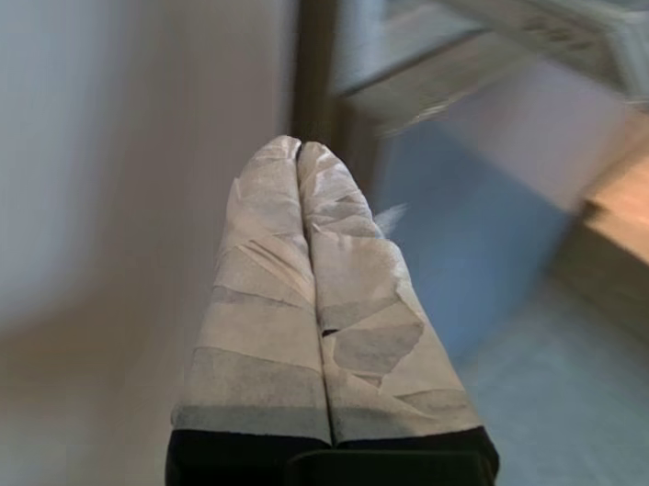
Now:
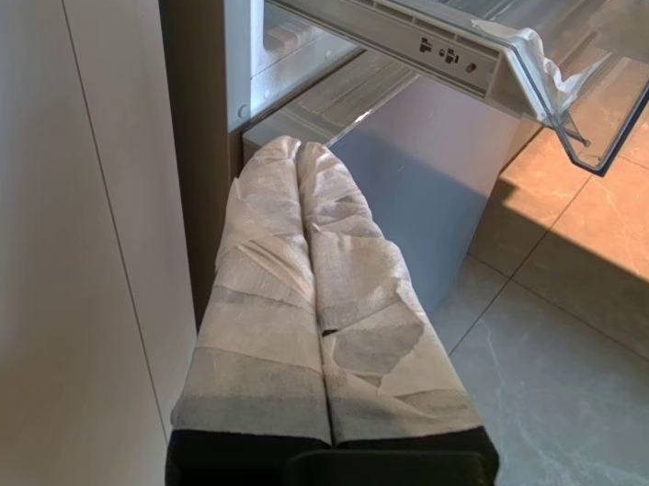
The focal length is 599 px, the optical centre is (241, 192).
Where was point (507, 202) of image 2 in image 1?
[592, 223]
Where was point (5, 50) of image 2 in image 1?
out of view
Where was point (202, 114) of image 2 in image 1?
[306, 83]
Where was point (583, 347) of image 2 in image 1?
out of view
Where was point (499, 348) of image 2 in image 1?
[568, 371]
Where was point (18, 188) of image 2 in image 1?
[134, 129]
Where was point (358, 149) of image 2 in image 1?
[456, 135]
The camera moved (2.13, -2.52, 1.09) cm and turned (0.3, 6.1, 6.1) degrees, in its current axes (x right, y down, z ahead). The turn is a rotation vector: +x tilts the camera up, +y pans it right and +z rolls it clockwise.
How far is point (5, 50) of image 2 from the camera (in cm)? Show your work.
In image 1: out of view, so can't triangulate
Depth by eye ≈ 29.5 cm
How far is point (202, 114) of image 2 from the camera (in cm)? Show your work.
In image 1: (306, 83)
Lens distortion: small
Corrected for the turn = (306, 83) rotated by (-0.3, -6.1, -6.1) degrees = (230, 84)
Parallax in y = 84 - 114 = -30 px
Pixels from centre = 84 - 192 = -108 px
Depth = (focal length * move down - pixels from centre * move ahead) / parallax = (599 * (-2.52) - (-108) * 1.09) / (-30) = (-1509.48 - (-117.72)) / (-30) = -1391.76 / (-30) = 46.4 cm
